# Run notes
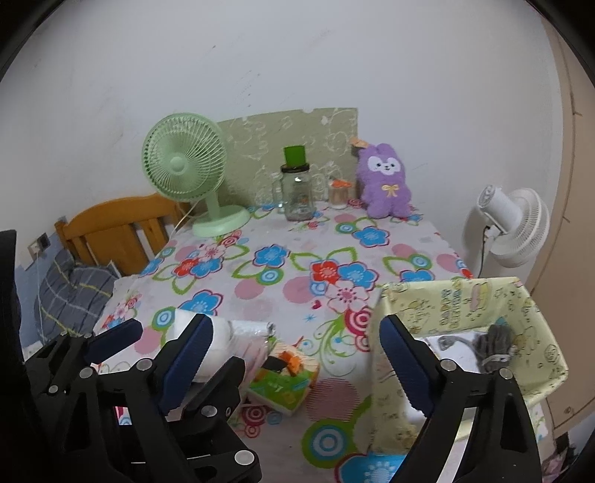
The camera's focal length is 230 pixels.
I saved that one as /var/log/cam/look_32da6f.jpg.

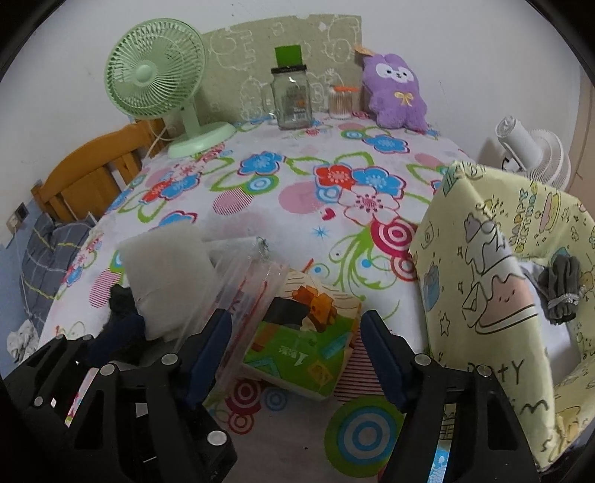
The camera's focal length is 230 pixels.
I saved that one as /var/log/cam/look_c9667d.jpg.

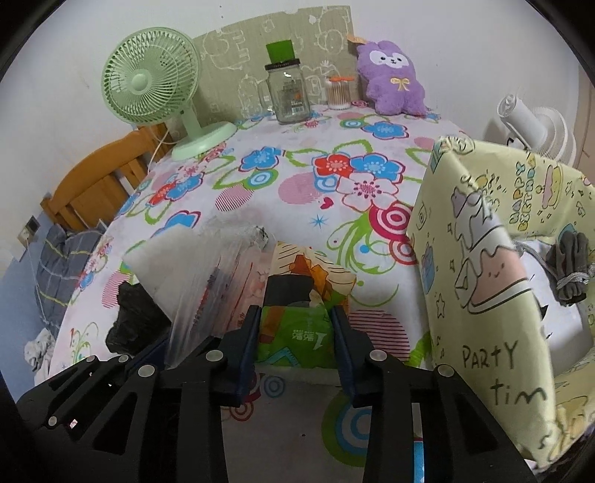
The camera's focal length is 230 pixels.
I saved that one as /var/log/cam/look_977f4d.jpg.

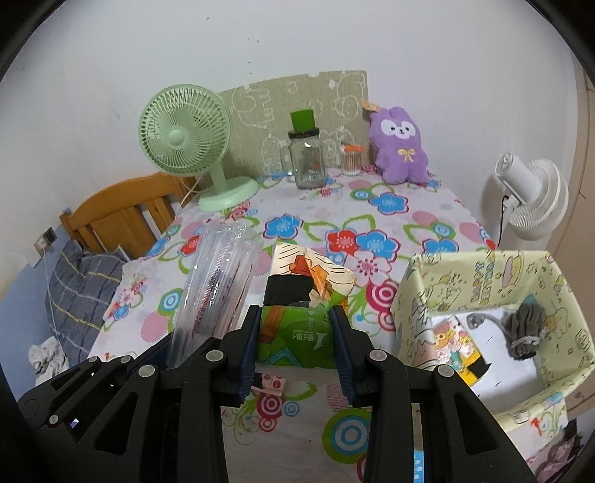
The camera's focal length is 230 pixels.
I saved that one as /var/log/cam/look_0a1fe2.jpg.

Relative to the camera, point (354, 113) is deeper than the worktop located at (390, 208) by 0.104 m.
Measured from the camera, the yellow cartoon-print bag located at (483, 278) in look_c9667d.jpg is 0.073 m away.
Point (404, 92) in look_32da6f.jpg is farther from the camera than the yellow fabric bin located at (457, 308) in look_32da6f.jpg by 0.274 m.
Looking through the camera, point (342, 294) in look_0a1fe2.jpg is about 0.124 m away.
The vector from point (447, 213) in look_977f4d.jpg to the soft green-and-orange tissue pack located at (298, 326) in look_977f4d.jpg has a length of 0.092 m.
